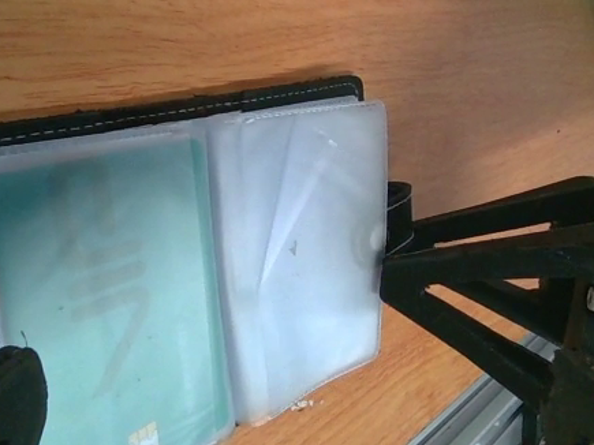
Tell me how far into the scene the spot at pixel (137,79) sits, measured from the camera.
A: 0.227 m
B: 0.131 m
B
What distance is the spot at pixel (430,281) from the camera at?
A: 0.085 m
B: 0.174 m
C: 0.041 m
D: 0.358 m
B
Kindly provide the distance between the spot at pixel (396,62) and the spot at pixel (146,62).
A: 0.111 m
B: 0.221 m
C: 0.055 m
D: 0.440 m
A
